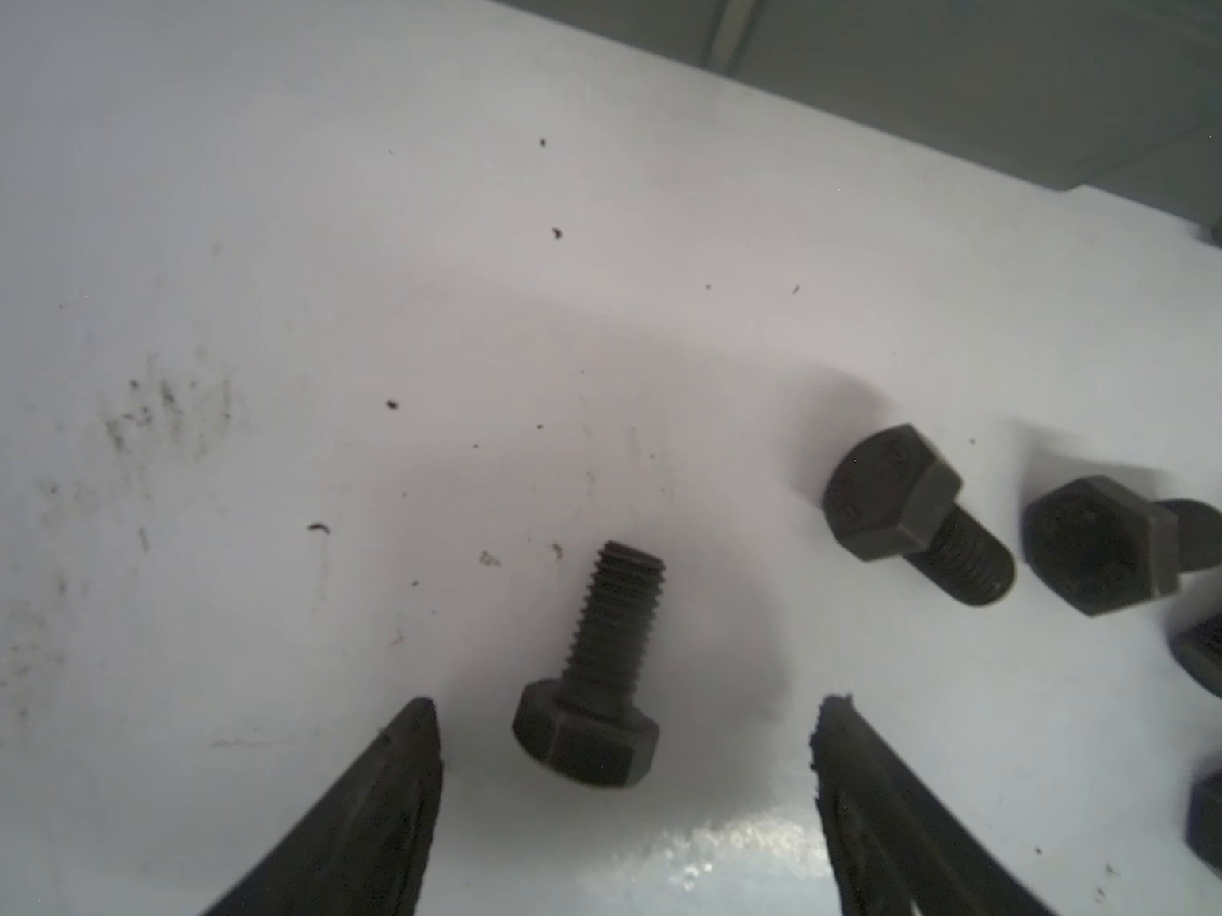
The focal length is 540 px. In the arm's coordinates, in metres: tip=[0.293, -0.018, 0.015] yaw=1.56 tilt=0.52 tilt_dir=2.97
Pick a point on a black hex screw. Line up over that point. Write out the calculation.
Black hex screw: pixel (893, 511)
Going straight down, the gripper lands at: (624, 736)
Error right in the image: about 0.045 m
Error up in the image: about 0.036 m
Image right, in the arm's axes = (cos(yaw), sin(yaw)) = (cos(1.56), sin(1.56)) = (0.011, 1.000)
Image up, in the arm's axes = (-sin(yaw), cos(yaw)) = (-1.000, 0.011)
Move = error right * image right + error up * image up = 0.045 * (0.011, 1.000) + 0.036 * (-1.000, 0.011) = (-0.036, 0.045) m
New position = tip + move = (0.293, -0.018) + (-0.036, 0.045) = (0.257, 0.027) m
Distance to move = sqrt((-0.036)^2 + 0.045^2) = 0.058 m
Lined up before moving (within 0.02 m)? 0.058 >= 0.02, so no
